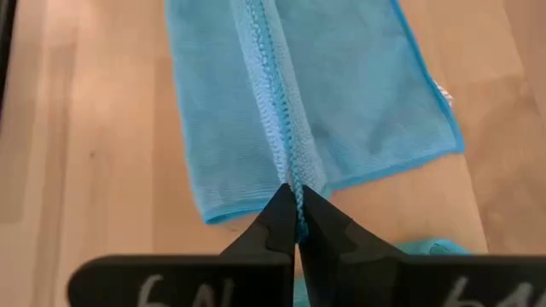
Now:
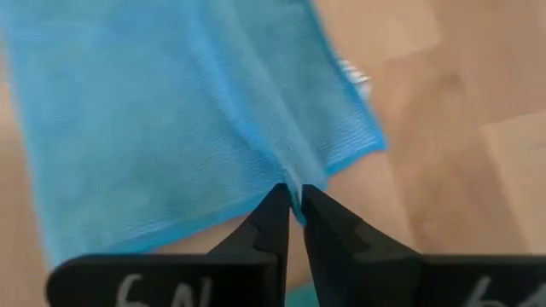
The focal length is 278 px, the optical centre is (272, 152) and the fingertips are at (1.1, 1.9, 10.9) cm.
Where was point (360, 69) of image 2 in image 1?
[447, 88]
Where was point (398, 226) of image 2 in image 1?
[469, 215]
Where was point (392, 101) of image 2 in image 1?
[474, 116]
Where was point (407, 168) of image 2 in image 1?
[481, 170]
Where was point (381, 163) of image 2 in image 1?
[460, 163]
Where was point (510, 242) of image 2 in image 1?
out of view
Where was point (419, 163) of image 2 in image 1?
[492, 166]
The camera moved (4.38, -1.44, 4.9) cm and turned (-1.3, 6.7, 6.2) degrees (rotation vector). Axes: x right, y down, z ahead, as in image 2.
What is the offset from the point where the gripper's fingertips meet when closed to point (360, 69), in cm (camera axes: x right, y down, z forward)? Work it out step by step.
Match in image 1: (447, 88)
Lens distortion: small
With the camera's turn undone = (447, 88) rotated by (1.3, -6.7, -6.2) degrees = (398, 70)
Shift in x = 398 - 360 = 38 px
Pixels from centre = 398 - 272 = 126 px
Depth = (focal length × move right - pixels from centre × move ahead) / shift = (278 × 4.38 - 126 × 4.9) / 38 = (1217.64 - 617.4) / 38 = 600.24 / 38 = 15.8 cm
Right of the camera = (x - centre x) × depth / focal length = (360 - 272) × 15.8 / 278 = 5.0 cm
Down from the camera = (y - centre y) × depth / focal length = (69 - 152) × 15.8 / 278 = -4.7 cm
Offset = (right, down, depth) - fingertips = (5.0, -4.7, 15.8) - (1.1, 1.9, 10.9) = (3.9, -6.6, 4.9) cm
Between the fingers? no
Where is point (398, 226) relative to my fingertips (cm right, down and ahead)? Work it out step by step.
Match in image 1: (469, 215)
Lens distortion: small
With the camera's turn undone = (469, 215) rotated by (1.3, -6.7, -6.2) degrees = (428, 186)
Shift in y = 186 - 226 = -40 px
Pixels from centre = 186 - 152 = 34 px
Depth = (focal length × move down - pixels from centre × move ahead) / shift = (278 × (-1.44) - 34 × 4.9) / (-40) = (-400.32 - 166.6) / (-40) = -566.92 / (-40) = 14.2 cm
Right of the camera = (x - centre x) × depth / focal length = (398 - 272) × 14.2 / 278 = 6.4 cm
Down from the camera = (y - centre y) × depth / focal length = (226 - 152) × 14.2 / 278 = 3.8 cm
Offset = (right, down, depth) - fingertips = (6.4, 3.8, 14.2) - (1.1, 1.9, 10.9) = (5.3, 1.9, 3.3) cm
Between the fingers? no
